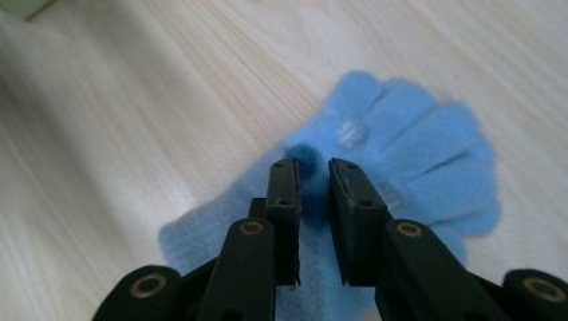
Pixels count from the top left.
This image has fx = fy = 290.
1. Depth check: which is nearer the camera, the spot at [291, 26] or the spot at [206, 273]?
the spot at [206, 273]
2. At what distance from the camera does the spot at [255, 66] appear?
0.148 m
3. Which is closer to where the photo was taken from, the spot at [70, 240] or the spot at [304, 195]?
the spot at [304, 195]
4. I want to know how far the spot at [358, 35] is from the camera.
0.142 m
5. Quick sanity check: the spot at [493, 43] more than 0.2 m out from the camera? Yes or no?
no
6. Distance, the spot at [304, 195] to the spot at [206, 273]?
0.043 m
